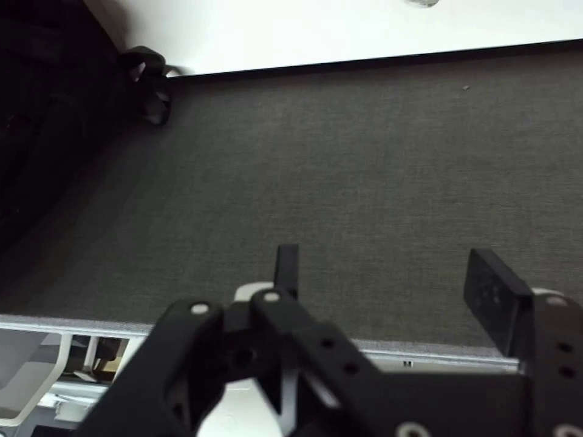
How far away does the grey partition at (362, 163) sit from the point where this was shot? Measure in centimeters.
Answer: Approximately 54.5 centimetres
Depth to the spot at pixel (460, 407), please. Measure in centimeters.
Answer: Approximately 8.5 centimetres
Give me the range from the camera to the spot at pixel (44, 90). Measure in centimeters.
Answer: Approximately 57.4 centimetres
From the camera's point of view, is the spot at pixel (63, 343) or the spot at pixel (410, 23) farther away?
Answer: The spot at pixel (63, 343)
